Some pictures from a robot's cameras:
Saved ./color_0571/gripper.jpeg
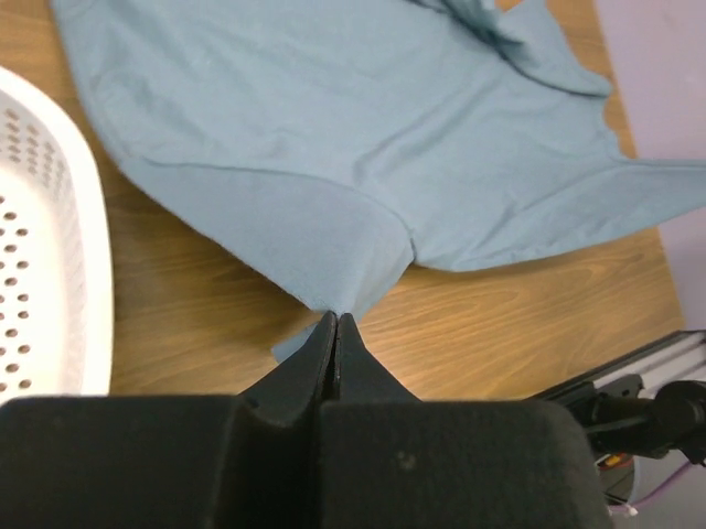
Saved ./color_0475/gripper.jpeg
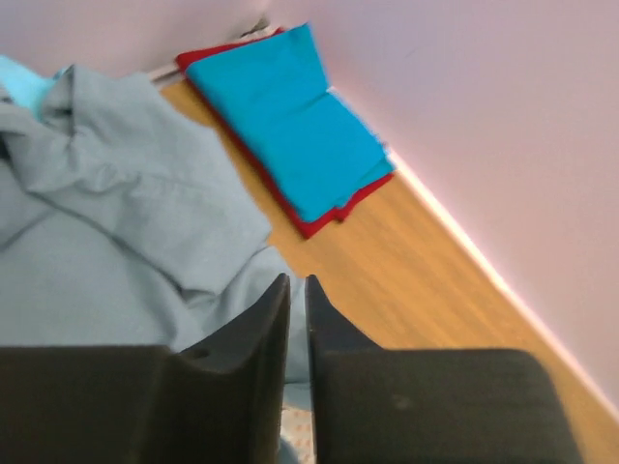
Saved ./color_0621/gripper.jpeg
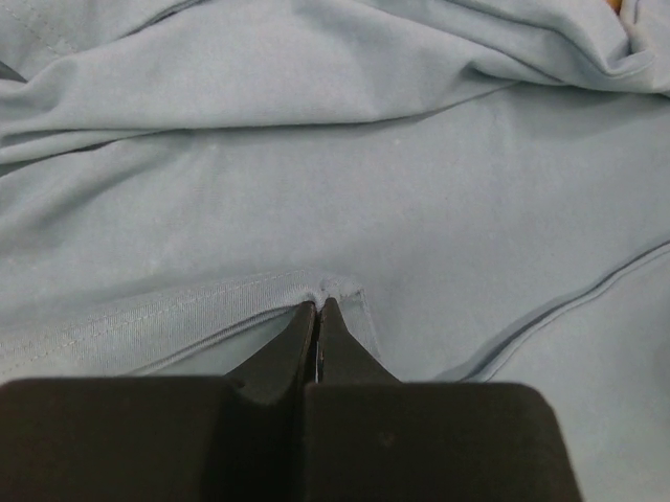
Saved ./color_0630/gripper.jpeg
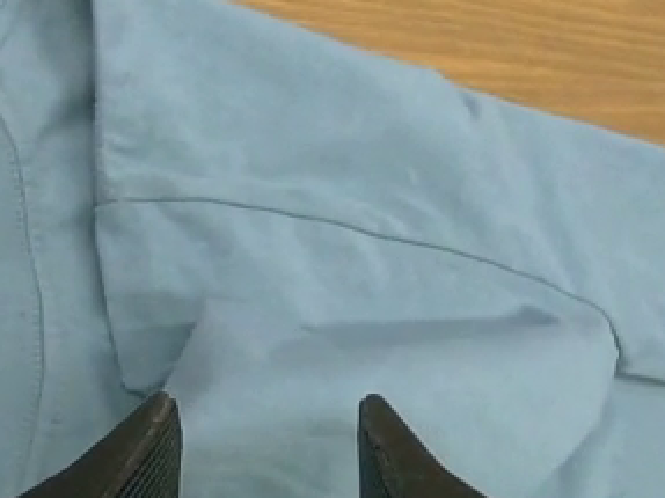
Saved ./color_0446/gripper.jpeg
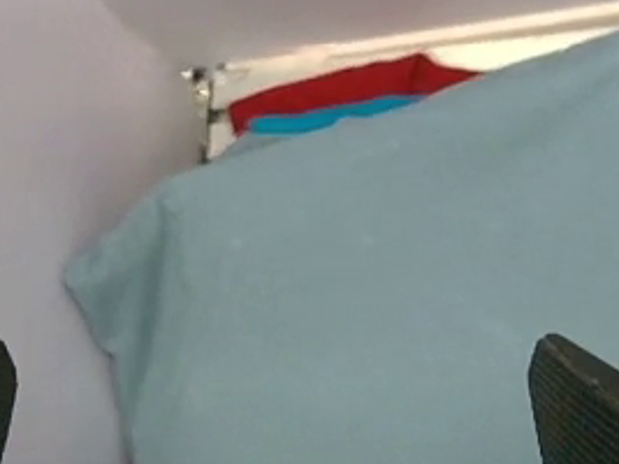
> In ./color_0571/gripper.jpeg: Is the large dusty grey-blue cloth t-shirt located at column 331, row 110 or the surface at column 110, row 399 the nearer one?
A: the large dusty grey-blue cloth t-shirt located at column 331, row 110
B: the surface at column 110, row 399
B
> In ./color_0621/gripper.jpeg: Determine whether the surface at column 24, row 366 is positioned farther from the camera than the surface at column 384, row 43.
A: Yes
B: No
B
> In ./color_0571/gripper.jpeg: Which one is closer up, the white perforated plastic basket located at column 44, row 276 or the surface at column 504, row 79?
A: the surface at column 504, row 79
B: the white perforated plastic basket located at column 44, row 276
B
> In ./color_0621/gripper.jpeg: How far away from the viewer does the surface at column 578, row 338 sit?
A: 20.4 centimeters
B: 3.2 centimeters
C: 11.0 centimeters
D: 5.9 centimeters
A
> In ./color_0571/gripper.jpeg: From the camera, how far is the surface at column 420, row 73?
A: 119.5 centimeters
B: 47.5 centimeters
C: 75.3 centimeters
B
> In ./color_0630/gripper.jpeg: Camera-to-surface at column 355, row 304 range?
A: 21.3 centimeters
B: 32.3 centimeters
B
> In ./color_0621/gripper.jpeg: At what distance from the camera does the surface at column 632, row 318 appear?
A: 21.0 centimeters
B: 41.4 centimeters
A
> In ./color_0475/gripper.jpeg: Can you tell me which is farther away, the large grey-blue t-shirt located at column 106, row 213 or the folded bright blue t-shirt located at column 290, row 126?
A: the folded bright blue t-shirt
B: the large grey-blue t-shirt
A
